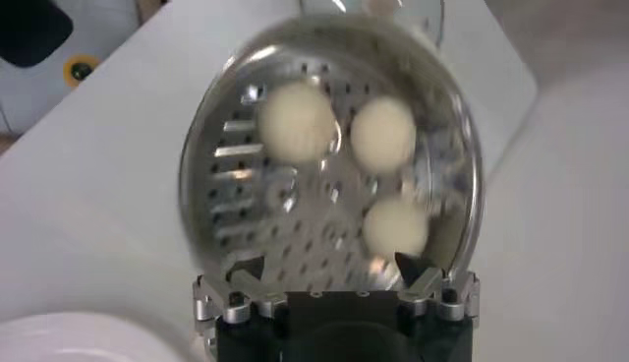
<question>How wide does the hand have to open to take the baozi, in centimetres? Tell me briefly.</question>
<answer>7.1 cm or so.</answer>
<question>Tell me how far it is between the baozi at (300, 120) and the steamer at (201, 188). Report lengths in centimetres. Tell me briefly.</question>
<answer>Just about 10.9 cm.</answer>
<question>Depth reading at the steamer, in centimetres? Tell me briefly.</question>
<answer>That's 29.5 cm.</answer>
